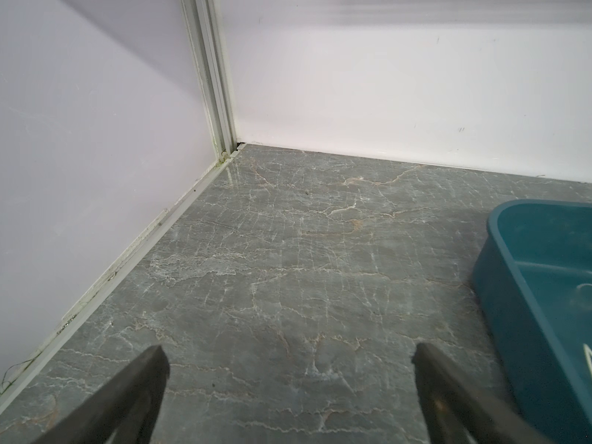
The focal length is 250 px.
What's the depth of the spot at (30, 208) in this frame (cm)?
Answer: 22 centimetres
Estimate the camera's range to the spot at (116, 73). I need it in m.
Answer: 0.28 metres
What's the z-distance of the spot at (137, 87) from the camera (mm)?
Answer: 304 millimetres
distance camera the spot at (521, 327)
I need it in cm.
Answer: 16 centimetres
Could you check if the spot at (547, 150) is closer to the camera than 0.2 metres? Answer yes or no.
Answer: No
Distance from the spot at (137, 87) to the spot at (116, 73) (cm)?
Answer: 3 centimetres
